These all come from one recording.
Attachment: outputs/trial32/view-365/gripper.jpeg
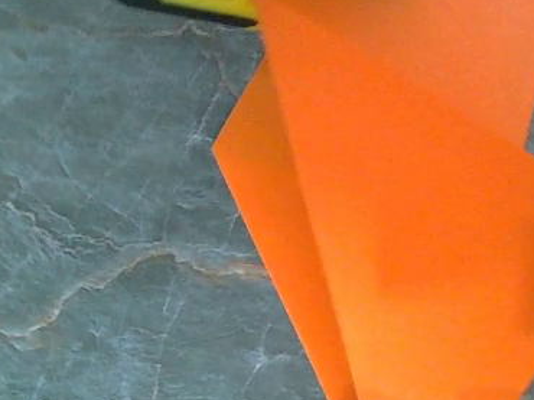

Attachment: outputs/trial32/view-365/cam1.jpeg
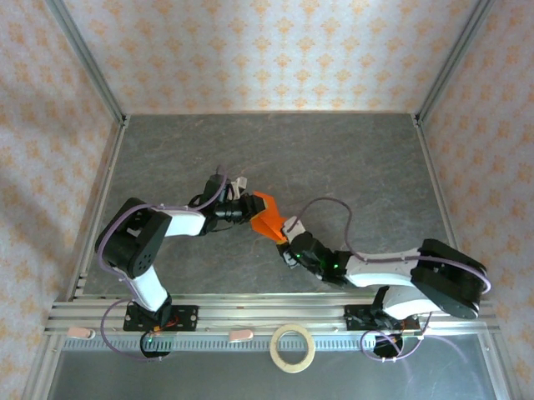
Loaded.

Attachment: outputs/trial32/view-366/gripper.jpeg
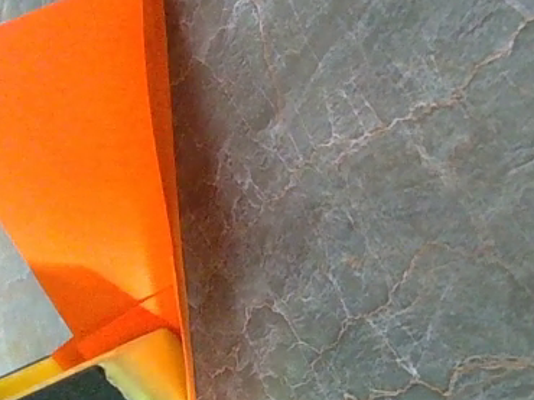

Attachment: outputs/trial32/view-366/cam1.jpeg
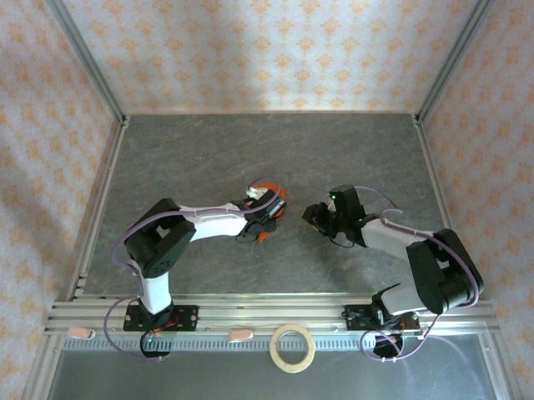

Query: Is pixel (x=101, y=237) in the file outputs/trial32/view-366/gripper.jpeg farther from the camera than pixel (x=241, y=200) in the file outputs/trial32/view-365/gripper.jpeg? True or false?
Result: True
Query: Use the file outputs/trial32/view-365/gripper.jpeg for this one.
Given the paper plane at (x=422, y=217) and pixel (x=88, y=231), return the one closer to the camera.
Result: paper plane at (x=422, y=217)
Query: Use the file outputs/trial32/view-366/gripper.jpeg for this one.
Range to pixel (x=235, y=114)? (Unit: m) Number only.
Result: 0.166
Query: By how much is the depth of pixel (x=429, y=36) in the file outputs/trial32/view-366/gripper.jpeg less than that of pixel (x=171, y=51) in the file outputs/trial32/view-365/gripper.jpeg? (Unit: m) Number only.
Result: 0.104
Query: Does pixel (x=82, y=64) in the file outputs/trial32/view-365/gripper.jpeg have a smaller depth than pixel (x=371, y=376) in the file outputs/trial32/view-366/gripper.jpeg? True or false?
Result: False
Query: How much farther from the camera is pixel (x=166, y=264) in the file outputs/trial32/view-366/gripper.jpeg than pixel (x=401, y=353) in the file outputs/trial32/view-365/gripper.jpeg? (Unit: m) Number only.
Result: 0.098
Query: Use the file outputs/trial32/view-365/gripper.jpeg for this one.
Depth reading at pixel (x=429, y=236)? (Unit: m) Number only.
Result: 0.114
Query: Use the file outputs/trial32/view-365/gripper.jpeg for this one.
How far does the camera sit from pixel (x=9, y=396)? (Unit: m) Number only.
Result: 0.155
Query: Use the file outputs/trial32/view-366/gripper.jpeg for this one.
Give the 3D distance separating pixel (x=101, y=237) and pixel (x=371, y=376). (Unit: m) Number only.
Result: 0.132
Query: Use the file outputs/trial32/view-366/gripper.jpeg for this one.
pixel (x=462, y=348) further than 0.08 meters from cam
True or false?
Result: True
